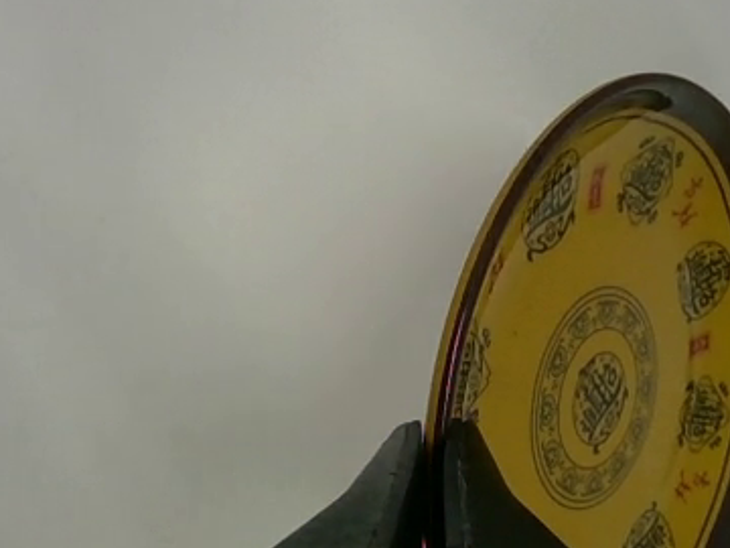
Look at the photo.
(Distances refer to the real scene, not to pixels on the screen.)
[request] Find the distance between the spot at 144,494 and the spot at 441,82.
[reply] 0.210 m
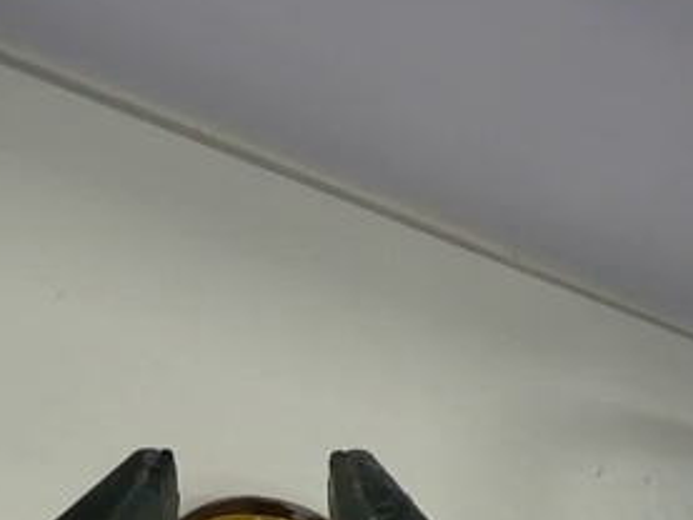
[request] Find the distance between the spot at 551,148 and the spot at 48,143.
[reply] 0.384 m
